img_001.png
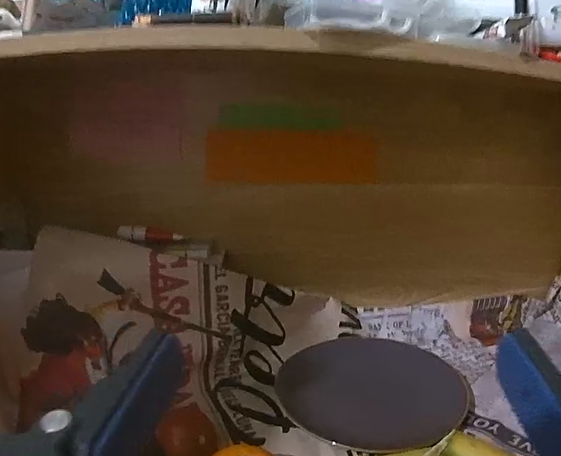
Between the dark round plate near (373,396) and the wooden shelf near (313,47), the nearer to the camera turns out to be the wooden shelf.
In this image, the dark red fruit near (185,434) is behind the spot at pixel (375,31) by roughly 6 centimeters.
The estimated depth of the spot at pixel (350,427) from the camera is 36 centimeters.
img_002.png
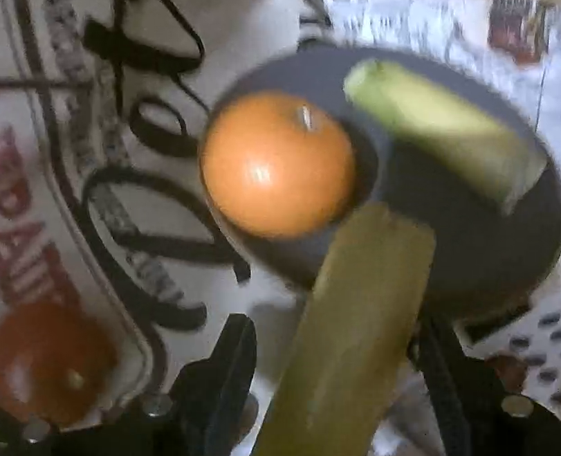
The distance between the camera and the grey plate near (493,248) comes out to 18 centimeters.
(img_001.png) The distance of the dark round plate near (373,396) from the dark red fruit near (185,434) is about 20 centimeters.
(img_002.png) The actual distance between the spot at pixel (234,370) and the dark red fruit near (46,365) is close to 8 centimeters.
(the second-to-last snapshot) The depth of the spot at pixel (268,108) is 48 centimeters.
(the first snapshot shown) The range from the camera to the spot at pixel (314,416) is 37 centimeters.
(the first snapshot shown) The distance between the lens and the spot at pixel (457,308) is 56 centimeters.
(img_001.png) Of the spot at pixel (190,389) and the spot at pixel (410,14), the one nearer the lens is the spot at pixel (410,14).
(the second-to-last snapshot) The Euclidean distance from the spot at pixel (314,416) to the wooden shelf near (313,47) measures 32 centimeters.
